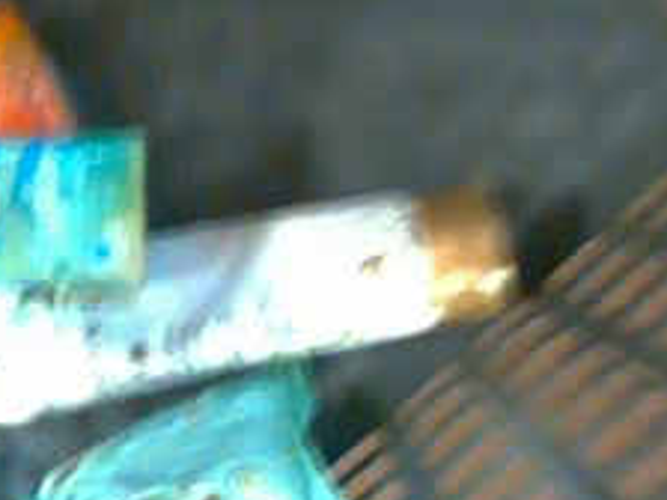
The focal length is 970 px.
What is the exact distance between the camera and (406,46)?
33.7cm

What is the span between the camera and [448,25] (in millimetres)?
337

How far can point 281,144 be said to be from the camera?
335 millimetres

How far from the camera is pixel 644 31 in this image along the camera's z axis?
34.2 centimetres

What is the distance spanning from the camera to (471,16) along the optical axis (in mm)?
338

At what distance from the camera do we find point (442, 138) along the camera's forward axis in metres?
0.338

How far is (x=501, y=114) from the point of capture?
1.114 ft
